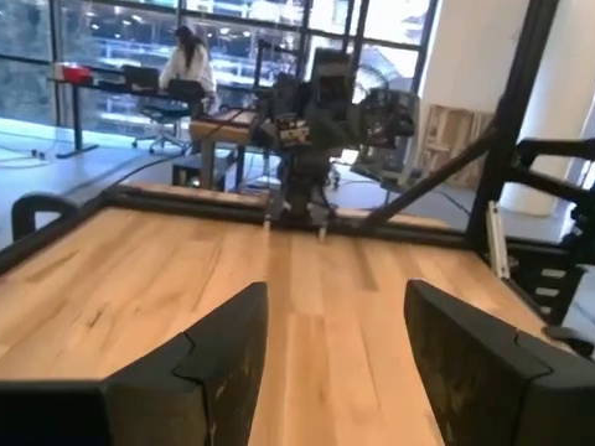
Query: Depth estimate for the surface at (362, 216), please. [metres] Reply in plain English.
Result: The z-distance from the camera to the surface at (362, 216) is 0.85 meters.
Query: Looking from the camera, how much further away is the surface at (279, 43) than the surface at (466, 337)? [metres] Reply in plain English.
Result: The range offset of the surface at (279, 43) beyond the surface at (466, 337) is 4.12 meters.
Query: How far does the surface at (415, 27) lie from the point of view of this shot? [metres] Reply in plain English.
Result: From the viewpoint of this photo, the surface at (415, 27) is 4.22 meters away.
